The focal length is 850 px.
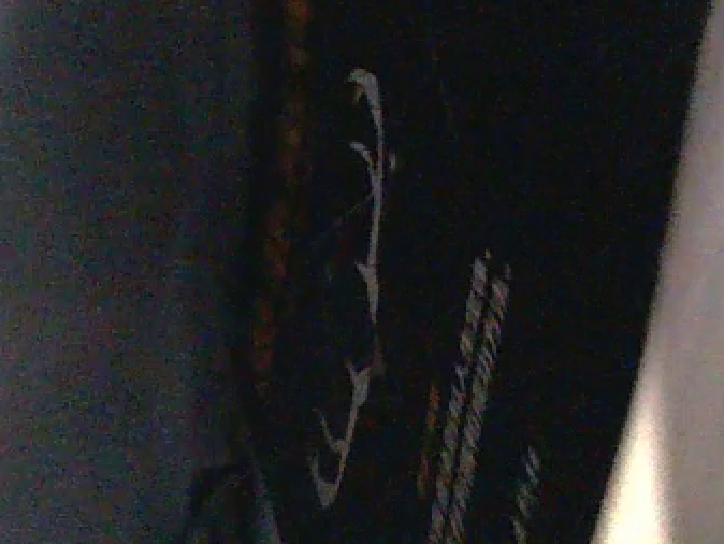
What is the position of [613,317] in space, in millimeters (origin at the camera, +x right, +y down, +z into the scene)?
(22, 4, 76)

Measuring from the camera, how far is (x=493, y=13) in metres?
0.096

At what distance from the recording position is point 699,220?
68mm

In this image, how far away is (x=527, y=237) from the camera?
0.293 feet

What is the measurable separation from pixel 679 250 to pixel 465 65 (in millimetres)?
43

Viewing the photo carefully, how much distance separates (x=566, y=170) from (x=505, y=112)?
0.046 feet

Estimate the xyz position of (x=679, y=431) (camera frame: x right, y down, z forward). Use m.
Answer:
(0.027, 0.013, 0.074)

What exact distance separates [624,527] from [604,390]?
0.012 meters

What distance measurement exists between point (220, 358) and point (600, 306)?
0.189 meters

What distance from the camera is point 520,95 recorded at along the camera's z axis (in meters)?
0.091

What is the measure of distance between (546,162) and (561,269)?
1.1 cm

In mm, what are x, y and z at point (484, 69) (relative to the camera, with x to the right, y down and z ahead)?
(14, -23, 99)

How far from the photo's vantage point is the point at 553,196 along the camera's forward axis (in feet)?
0.278

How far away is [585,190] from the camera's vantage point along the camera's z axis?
0.080 metres

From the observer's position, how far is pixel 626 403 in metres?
0.074

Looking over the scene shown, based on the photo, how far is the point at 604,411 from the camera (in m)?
0.077

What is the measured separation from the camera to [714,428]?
74mm
